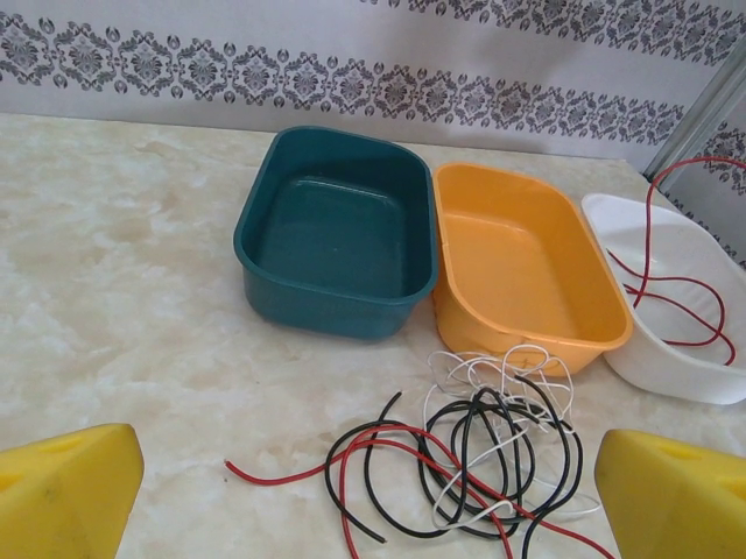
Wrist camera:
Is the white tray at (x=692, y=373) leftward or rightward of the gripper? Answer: Right.
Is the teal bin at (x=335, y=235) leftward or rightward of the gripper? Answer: Left.
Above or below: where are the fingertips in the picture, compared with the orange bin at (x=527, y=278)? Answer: Below.
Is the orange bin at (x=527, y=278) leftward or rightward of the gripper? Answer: Right.
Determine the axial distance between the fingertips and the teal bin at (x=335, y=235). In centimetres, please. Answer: ~37.8 cm.
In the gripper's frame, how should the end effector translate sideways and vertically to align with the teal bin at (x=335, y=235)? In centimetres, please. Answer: 3.5 cm to the left and 9.2 cm down.
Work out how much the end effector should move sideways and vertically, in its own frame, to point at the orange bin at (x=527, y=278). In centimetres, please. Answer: 17.0 cm to the right and 13.9 cm down.
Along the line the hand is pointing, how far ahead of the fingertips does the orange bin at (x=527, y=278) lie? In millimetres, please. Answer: ~375 mm.
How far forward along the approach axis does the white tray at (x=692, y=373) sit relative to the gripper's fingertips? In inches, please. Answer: ~9.3 in.
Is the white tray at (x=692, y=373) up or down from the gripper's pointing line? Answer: Down.
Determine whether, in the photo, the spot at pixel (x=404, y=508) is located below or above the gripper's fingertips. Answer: Below.
